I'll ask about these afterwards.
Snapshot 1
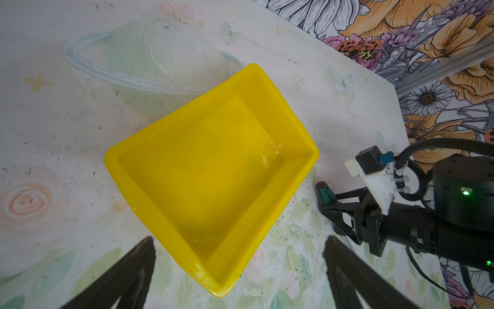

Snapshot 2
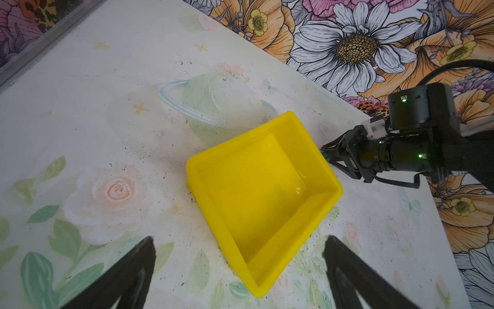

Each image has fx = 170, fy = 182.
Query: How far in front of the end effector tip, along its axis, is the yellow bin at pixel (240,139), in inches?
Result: 7.2 inches
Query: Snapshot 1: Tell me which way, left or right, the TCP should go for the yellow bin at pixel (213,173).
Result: Left
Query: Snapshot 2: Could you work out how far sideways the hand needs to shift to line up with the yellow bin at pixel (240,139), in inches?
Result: 0.1 inches right
